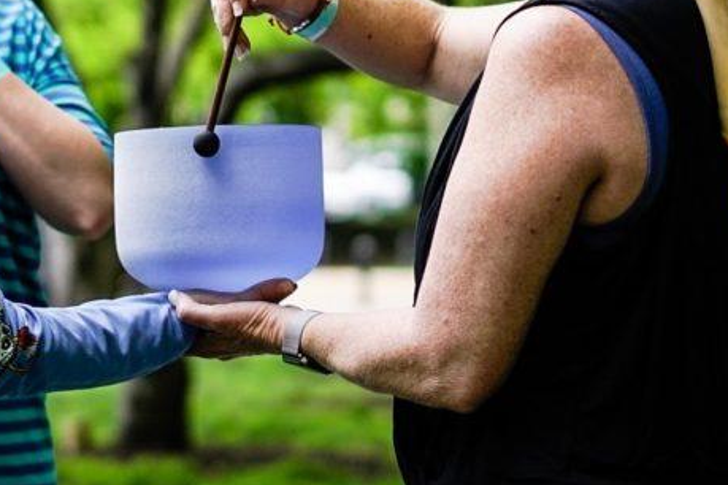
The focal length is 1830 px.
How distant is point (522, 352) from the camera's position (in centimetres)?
225

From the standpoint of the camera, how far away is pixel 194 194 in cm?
244

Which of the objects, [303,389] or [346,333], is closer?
[346,333]

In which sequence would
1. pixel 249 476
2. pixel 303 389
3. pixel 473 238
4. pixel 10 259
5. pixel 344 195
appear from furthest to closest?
pixel 344 195 → pixel 303 389 → pixel 249 476 → pixel 10 259 → pixel 473 238

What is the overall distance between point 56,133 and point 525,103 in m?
0.83

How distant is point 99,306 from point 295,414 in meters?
10.9

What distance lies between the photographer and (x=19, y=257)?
2.79 m

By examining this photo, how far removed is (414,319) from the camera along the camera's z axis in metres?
2.26

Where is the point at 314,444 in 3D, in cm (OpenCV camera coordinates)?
(-32, 130, 1183)

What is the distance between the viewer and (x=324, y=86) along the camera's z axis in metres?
25.3

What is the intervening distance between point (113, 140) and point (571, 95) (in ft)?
2.59

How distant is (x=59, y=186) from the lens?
2687 millimetres

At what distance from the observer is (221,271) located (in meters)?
2.49

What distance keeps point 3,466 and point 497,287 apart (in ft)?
3.09

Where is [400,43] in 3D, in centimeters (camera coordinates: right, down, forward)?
(6, -32, 296)

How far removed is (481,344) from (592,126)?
29 cm

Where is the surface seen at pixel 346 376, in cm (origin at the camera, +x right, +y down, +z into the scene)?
(-2, 17, 234)

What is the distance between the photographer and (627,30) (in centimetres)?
220

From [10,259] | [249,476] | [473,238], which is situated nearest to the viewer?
[473,238]

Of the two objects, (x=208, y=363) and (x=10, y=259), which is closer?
(x=10, y=259)

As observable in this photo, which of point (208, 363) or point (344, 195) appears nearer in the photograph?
point (208, 363)

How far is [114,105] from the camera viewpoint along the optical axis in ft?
72.8

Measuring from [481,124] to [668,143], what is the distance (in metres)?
0.23
